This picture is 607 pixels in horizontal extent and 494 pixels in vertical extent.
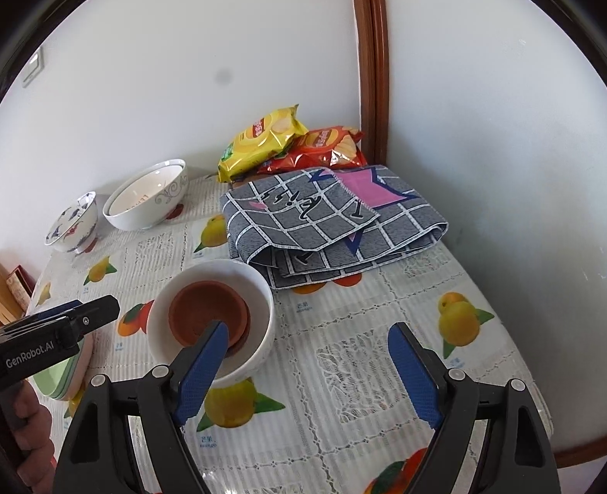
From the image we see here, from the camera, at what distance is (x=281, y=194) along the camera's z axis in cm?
32.6

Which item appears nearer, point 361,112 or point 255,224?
point 255,224

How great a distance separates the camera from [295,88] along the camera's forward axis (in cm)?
45.7

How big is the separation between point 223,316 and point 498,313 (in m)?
0.445

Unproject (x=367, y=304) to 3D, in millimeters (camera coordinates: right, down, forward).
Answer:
(67, 60, 237)

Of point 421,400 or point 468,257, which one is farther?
point 468,257

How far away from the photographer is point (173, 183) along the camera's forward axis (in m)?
0.351

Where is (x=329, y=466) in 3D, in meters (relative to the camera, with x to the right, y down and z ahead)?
(0.020, 0.175, 0.130)

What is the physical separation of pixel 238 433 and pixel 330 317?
145 mm

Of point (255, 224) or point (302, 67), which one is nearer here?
point (255, 224)

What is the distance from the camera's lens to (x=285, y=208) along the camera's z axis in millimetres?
315

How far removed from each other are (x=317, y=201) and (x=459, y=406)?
293mm

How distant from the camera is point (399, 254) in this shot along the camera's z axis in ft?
0.876

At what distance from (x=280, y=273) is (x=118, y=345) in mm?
237

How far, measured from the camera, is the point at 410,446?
0.132m

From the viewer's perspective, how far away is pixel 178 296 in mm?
192

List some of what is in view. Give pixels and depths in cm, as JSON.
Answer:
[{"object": "folded cloth", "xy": [334, 225], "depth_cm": 28.8}]

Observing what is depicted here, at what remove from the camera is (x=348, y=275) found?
0.264m
